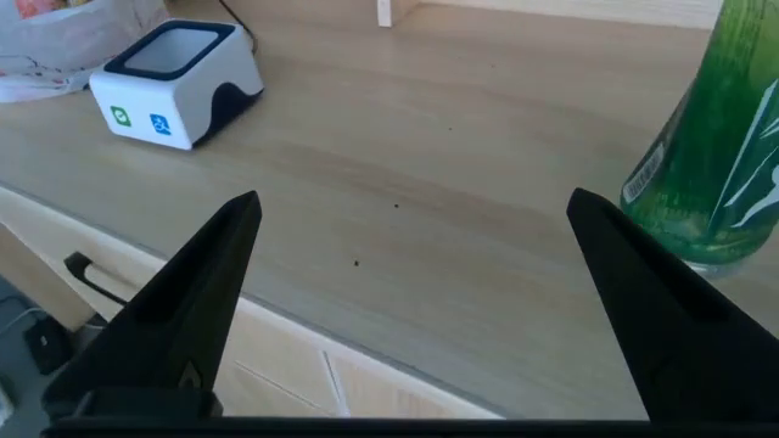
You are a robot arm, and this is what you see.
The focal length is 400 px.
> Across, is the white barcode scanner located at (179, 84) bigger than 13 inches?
nope
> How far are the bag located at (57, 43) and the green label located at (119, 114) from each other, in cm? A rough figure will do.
18 centimeters
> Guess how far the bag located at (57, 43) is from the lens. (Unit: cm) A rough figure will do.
42 centimeters
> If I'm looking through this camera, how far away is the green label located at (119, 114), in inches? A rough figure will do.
13 inches
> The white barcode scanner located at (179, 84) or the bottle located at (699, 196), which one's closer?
the bottle
